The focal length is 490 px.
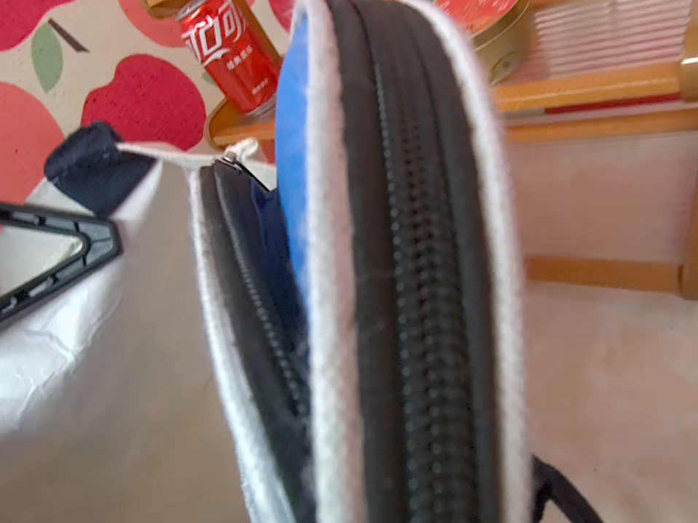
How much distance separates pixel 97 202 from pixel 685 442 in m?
0.36

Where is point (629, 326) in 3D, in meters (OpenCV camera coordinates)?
(0.220, 0.047, 0.363)

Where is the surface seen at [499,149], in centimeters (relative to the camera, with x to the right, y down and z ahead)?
(1.9, -1.3, 6.0)

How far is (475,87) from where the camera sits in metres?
0.06

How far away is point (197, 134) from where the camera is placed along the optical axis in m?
0.73

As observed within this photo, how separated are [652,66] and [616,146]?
0.20 meters

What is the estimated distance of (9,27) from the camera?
56.6 centimetres

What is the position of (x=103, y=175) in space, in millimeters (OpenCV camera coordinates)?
(-106, -35, 224)

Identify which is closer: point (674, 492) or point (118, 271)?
point (118, 271)

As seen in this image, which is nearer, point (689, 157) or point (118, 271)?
point (118, 271)

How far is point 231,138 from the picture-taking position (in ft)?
1.85

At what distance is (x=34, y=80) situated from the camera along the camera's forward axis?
58.5 centimetres

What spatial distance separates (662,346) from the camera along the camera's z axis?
1.114ft

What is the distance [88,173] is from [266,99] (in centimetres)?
37.3

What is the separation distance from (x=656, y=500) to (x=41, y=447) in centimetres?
34.4

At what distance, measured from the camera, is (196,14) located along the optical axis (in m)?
0.51

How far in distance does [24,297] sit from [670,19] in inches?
16.34

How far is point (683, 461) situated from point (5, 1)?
2.439 ft

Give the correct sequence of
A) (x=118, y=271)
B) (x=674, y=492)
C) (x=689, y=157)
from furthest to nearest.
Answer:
(x=689, y=157) > (x=674, y=492) > (x=118, y=271)

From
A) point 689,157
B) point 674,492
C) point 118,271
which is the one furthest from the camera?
point 689,157

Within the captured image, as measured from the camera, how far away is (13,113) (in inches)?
22.54

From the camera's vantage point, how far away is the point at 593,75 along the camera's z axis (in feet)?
1.05
